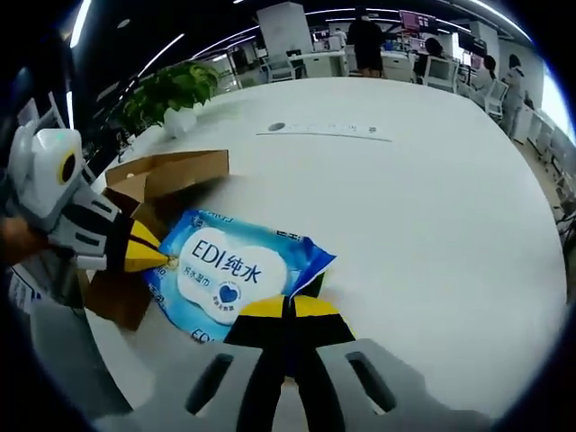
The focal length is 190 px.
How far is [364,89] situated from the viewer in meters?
0.51

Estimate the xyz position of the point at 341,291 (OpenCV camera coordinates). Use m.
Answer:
(0.048, 0.071, 0.157)

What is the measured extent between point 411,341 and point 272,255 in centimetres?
14.5

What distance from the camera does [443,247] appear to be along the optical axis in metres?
0.15

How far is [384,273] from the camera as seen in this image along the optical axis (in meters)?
0.16

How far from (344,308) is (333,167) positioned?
0.636 feet

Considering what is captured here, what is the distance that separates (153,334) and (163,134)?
0.94 meters

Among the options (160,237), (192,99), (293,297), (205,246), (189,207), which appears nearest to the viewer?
(293,297)

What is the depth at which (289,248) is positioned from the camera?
0.15m

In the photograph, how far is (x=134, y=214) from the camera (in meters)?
0.16

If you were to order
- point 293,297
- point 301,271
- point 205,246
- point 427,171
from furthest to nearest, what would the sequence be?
1. point 427,171
2. point 205,246
3. point 301,271
4. point 293,297

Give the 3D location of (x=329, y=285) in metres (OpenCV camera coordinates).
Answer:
(0.038, 0.067, 0.163)

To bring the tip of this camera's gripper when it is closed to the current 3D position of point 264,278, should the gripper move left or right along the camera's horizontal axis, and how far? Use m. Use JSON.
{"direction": "left", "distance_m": 0.030}

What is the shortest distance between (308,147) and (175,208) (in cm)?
24.3

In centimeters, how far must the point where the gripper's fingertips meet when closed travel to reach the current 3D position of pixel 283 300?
3.0

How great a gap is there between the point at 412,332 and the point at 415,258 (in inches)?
2.91

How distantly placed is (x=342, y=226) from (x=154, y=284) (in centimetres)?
20.9

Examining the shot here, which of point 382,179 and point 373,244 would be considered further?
point 382,179

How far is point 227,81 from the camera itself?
4.26m

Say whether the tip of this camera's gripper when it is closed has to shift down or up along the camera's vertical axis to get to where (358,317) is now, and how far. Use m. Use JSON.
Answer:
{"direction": "down", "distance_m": 0.034}

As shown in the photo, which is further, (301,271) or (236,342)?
(301,271)

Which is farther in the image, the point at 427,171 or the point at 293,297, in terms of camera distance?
the point at 427,171

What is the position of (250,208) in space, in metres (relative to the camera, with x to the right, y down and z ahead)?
(-0.051, -0.006, 0.252)

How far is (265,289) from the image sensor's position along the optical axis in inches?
5.15

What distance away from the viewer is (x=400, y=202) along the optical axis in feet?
0.66

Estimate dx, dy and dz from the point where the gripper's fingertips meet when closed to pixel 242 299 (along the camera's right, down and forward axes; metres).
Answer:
(-0.046, 0.010, 0.002)

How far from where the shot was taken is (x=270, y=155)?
0.33 meters
